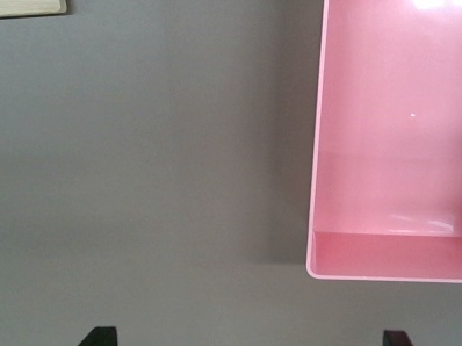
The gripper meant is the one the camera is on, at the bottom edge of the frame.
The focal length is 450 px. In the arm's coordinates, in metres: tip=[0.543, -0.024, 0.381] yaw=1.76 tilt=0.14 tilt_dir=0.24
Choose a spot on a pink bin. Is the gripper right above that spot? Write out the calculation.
Pink bin: pixel (449, 53)
Spot straight below the gripper: (268, 142)
Error right in the image: about 0.209 m
Error up in the image: about 0.101 m
Image right, in the arm's axes = (cos(yaw), sin(yaw)) = (cos(1.76), sin(1.76)) = (-0.188, 0.982)
Image up, in the arm's axes = (-sin(yaw), cos(yaw)) = (-0.982, -0.188)
Move = error right * image right + error up * image up = 0.209 * (-0.188, 0.982) + 0.101 * (-0.982, -0.188) = (-0.138, 0.186) m
New position = tip + move = (0.543, -0.024) + (-0.138, 0.186) = (0.405, 0.162) m
Length of the move = sqrt((-0.138)^2 + 0.186^2) = 0.232 m
Lined up (within 0.02 m)? 0.232 >= 0.02, so no
